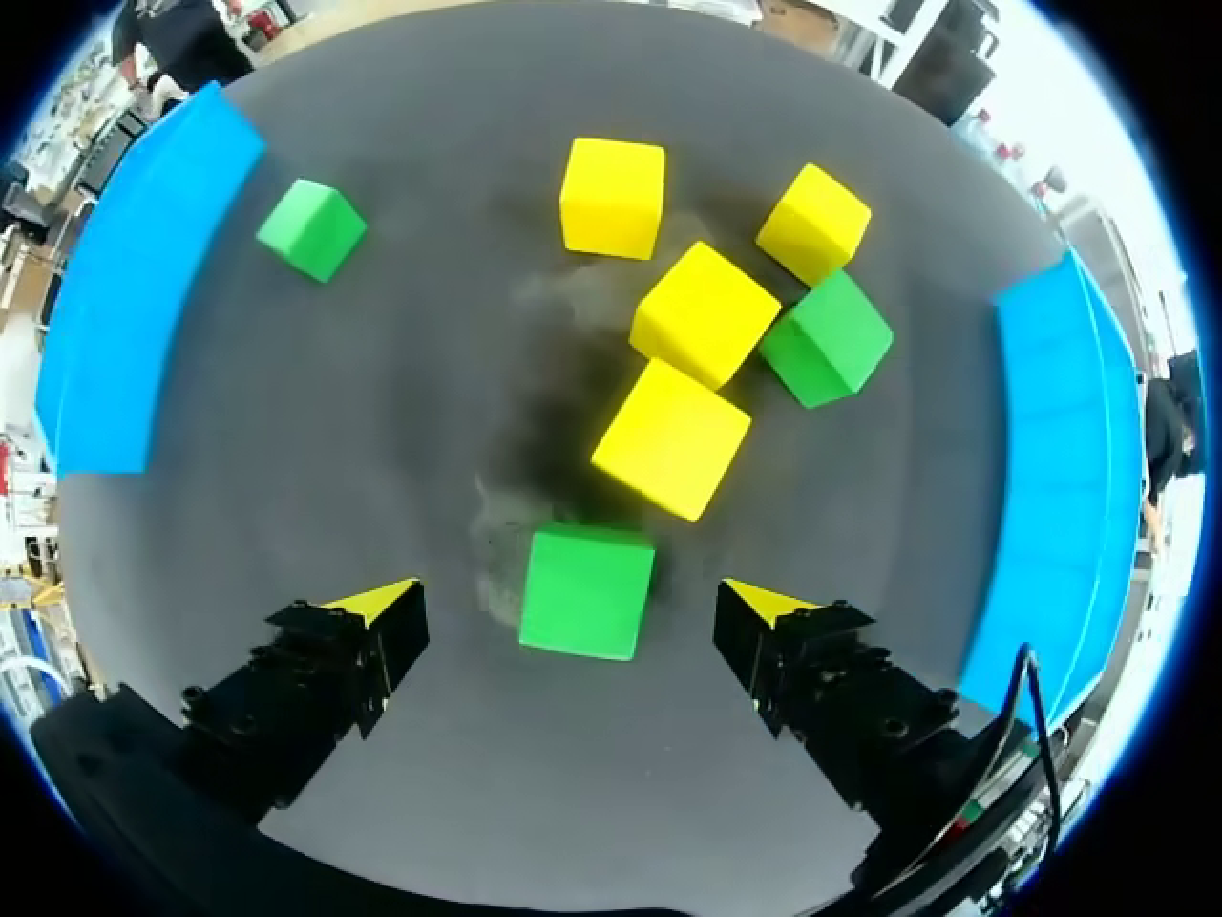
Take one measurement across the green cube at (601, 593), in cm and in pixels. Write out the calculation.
Physical span ≈ 2.9 cm
Edge pixels: (526, 583), (645, 600)
Span in pixels = √((645 − 526)² + (600 − 583)²) = 120 px
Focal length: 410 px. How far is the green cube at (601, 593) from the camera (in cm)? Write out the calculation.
Depth = focal length × physical span ÷ span in pixels = 410 × 2.9 ÷ 120 = 9.9 cm
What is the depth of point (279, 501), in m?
0.122
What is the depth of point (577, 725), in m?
0.115
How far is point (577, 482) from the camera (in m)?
0.122
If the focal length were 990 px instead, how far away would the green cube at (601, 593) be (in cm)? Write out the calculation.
Depth = focal length × physical span ÷ span in pixels = 990 × 2.9 ÷ 120 = 23.9 cm
